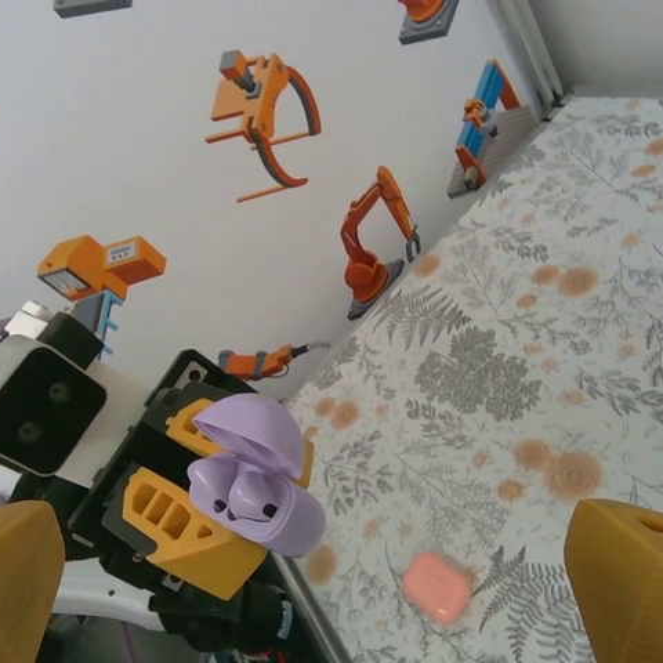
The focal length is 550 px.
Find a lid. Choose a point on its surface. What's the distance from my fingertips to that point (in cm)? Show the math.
Where the fingertips would meet: at (314, 528), depth ≈ 9.4 cm
Lid: at (249, 424), depth ≈ 16.2 cm
Ahead = object depth − fingertip depth = 16.2 − 9.4 = 6.8 cm
Right of the fingertips ≈ -1.9 cm
Down from the fingertips ≈ -0.6 cm
Distance = √(ahead² + right² + down²) = √(6.8² + (-1.9)² + (-0.6)²) = 7.1 cm
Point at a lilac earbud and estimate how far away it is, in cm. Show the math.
Location: (252, 497)
Edge pixels: (251, 520), (256, 471)
Span in pixels = √((256 − 251)² + (520 − 471)²) = 49 px
Real span ≈ 1.4 cm
Distance = focal length × real span / span in pixels = 550 × 1.4 / 49 = 15.7 cm
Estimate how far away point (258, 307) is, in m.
0.778
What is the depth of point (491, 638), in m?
0.428
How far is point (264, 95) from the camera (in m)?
0.674
